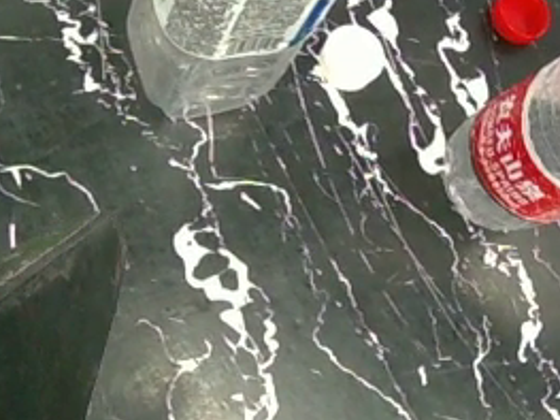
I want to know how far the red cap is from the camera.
45.3 cm.
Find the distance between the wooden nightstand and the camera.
Can't see any wooden nightstand.
